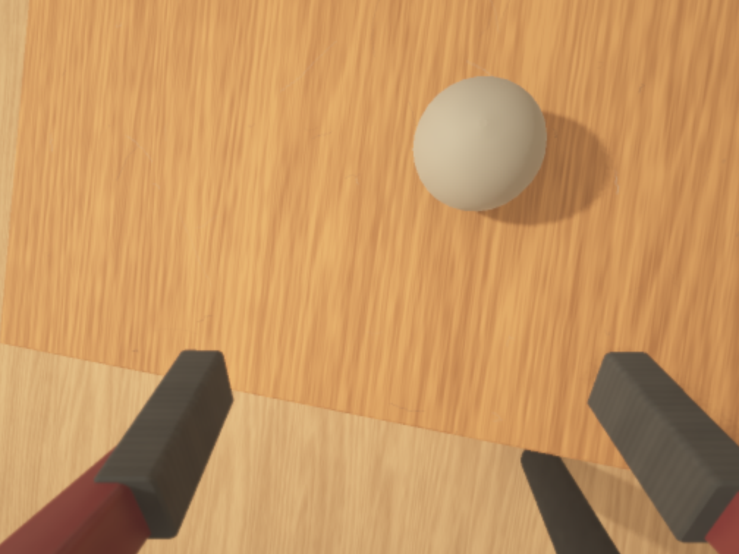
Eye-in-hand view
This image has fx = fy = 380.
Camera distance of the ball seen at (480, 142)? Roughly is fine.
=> 17cm
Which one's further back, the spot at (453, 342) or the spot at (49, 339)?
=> the spot at (49, 339)
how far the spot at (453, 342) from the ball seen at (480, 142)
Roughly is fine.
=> 12cm
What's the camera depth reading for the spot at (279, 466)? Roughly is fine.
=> 104cm
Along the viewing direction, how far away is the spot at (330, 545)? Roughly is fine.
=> 101cm
